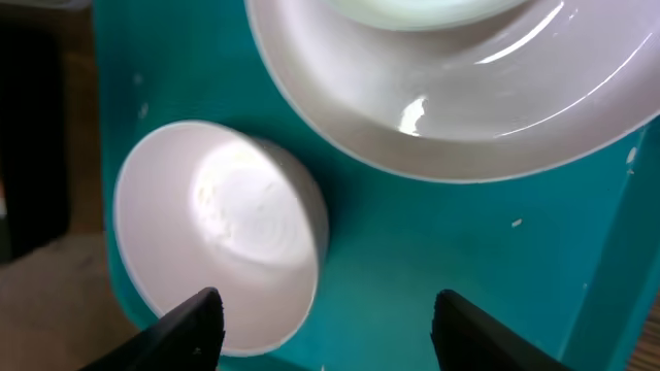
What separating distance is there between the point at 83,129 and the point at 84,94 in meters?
0.027

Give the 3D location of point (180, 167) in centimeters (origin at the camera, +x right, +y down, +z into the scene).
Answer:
(-8.7, -1.0, 19.8)

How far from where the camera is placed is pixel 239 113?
0.201 meters

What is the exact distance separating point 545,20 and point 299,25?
0.110m

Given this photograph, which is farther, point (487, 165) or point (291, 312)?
point (291, 312)

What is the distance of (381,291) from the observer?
0.193 metres

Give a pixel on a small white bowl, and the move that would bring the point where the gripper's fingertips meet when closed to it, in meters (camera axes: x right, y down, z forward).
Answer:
(216, 232), offset (-0.073, -0.003, 0.126)

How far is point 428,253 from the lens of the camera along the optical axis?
179 mm

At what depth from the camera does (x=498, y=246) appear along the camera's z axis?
0.542ft

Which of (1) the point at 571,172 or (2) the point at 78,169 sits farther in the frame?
(2) the point at 78,169

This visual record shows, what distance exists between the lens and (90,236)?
0.911 feet

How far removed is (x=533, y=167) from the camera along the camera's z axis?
0.137 meters

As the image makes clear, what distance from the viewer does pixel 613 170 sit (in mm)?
143

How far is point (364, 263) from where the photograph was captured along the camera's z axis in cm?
19.3

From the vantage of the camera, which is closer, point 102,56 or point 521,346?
point 521,346

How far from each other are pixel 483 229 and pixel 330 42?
12.1 cm

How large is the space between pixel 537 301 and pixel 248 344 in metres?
0.150

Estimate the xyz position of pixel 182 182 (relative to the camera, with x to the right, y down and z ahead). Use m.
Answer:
(-0.089, -0.001, 0.206)
